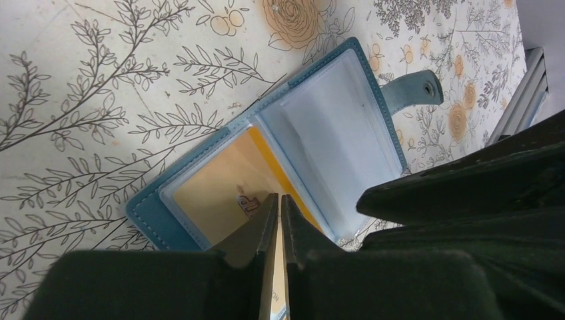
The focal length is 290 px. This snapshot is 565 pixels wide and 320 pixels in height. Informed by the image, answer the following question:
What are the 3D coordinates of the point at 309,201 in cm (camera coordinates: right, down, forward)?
(1.5, 2.2, 17.0)

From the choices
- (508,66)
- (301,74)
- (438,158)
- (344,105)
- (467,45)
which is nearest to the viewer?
(301,74)

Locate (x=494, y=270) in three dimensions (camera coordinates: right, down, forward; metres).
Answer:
(0.068, 0.035, 0.092)

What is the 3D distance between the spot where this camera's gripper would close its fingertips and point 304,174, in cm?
2.6

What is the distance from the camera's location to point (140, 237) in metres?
0.120

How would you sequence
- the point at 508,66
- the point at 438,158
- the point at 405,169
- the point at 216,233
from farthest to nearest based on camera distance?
the point at 508,66 → the point at 438,158 → the point at 405,169 → the point at 216,233

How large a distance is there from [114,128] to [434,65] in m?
0.263

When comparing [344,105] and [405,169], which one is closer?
[344,105]

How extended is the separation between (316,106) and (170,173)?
9.1 cm

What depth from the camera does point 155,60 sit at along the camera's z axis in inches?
4.76

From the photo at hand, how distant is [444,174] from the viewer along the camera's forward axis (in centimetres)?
11.0

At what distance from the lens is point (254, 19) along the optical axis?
0.485ft

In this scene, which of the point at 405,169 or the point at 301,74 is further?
the point at 405,169

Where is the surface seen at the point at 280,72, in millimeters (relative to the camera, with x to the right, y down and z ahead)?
(-2, -50, 159)

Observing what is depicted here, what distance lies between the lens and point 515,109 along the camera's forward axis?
0.382 metres

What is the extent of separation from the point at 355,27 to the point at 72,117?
17.3 centimetres

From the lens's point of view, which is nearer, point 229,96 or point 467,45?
point 229,96

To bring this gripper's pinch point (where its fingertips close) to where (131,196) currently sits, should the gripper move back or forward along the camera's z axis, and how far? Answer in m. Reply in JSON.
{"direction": "back", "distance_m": 0.032}

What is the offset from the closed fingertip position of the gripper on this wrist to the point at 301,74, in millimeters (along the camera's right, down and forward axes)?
(12, -70, 15)

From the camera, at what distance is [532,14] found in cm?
40.9

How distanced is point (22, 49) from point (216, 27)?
7.4 cm

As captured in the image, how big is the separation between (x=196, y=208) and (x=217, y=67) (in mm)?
67

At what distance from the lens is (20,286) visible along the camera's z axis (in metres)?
0.098

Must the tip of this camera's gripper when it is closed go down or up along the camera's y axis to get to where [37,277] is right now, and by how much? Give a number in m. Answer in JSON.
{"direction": "down", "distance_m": 0.022}

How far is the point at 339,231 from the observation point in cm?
18.8

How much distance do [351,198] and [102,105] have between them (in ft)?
0.480

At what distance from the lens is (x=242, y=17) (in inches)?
5.67
